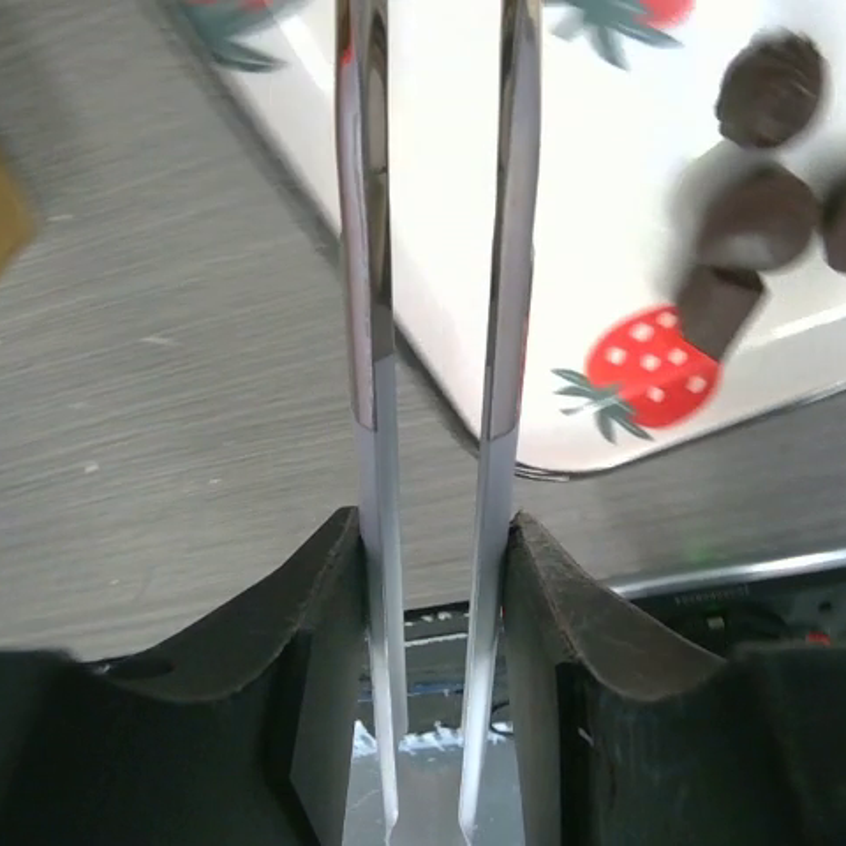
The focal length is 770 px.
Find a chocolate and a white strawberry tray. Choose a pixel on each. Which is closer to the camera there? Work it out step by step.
Chocolate: pixel (776, 71), depth ≈ 19.2 cm
White strawberry tray: pixel (630, 395), depth ≈ 27.5 cm
Compare the depths: 19.2 < 27.5
Closer to the camera: chocolate
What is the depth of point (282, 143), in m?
0.205
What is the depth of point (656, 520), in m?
0.329
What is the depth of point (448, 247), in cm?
23.8
